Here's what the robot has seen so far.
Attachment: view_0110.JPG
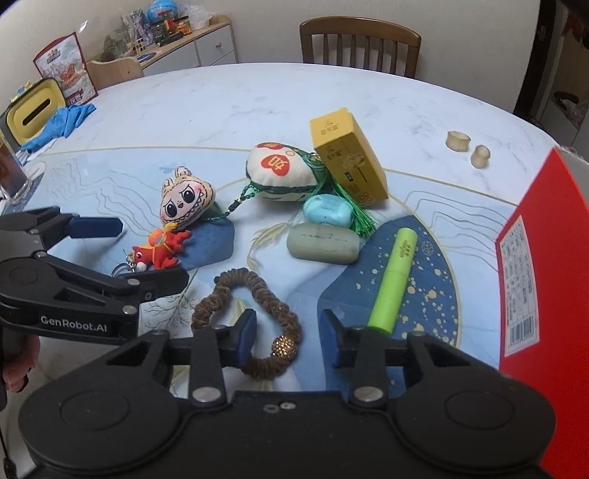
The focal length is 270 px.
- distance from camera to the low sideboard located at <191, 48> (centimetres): 71.0
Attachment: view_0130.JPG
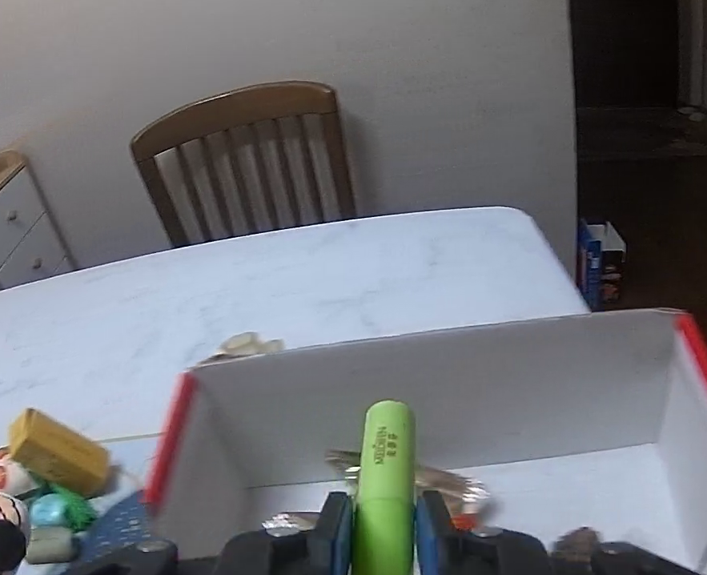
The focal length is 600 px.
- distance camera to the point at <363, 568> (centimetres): 12.1
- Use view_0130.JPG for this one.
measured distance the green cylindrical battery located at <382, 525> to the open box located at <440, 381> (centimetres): 20.0
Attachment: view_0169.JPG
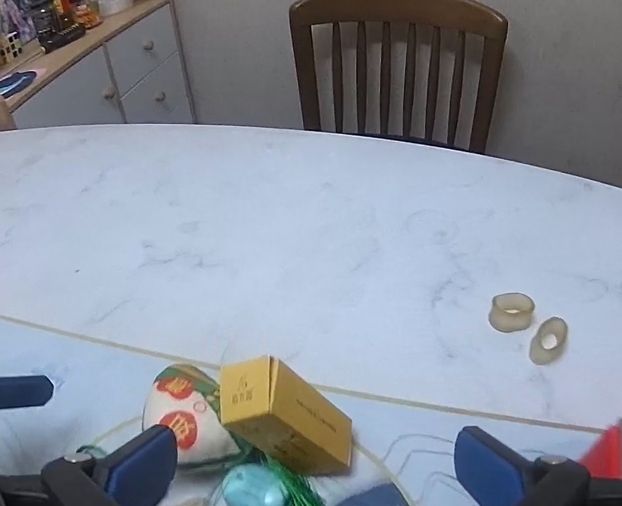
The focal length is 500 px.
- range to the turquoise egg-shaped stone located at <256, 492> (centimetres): 23.8
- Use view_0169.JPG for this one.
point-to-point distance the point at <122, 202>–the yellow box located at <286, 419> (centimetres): 33.6
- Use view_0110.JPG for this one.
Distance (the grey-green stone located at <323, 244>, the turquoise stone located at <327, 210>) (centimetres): 2.6
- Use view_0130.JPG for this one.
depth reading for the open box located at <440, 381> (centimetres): 32.5
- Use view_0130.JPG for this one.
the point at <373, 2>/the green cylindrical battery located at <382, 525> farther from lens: point at <373, 2>
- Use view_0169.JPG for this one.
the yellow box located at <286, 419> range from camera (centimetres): 22.2
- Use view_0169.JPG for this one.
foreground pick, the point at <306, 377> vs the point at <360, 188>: point at <306, 377>
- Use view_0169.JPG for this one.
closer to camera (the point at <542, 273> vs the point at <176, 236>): point at <542, 273>
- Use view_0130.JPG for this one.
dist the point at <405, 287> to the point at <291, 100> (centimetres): 76.1
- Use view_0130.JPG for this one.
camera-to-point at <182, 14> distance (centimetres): 115.1
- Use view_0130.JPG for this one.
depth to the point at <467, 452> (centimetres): 35.4
